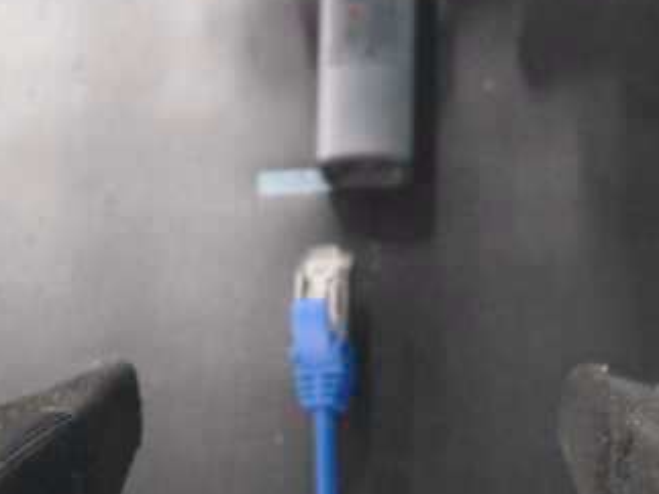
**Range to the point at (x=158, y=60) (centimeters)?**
roughly 32.8cm

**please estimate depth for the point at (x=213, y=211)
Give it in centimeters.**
roughly 31.3cm

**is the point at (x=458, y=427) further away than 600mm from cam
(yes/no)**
no

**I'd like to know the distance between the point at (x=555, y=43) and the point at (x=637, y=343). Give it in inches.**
roughly 3.0in

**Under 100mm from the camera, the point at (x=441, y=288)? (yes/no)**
no

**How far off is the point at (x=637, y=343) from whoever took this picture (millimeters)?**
roughly 296mm

